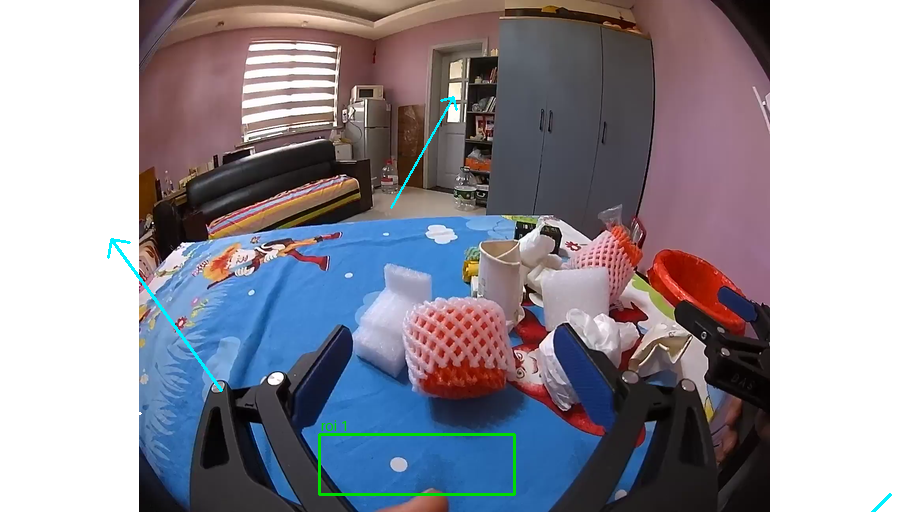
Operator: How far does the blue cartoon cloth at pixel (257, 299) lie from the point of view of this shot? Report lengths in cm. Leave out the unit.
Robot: 26
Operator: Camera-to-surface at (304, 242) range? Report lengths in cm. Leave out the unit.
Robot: 41
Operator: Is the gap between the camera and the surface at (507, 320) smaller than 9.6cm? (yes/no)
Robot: no
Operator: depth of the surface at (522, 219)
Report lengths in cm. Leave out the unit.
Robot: 56
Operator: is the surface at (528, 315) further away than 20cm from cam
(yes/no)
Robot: yes
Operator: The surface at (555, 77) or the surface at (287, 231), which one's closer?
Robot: surface at (287, 231)
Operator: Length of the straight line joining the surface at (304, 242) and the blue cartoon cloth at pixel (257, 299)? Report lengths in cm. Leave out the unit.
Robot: 18
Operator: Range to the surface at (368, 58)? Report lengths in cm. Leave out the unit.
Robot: 267
